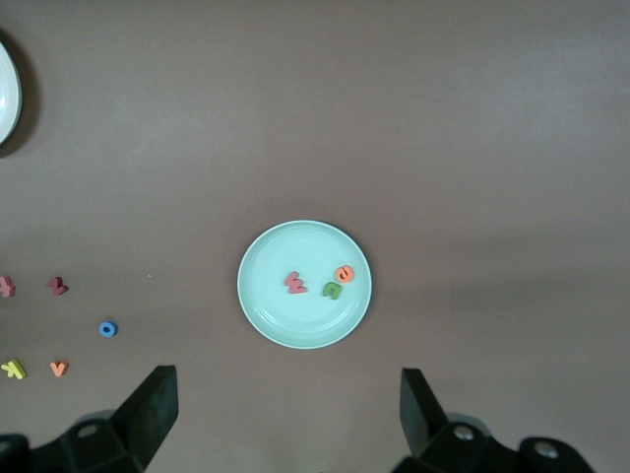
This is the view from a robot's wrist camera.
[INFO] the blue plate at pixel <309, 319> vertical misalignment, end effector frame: Down by 0.116 m.
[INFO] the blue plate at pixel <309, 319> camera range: 0.593 m.
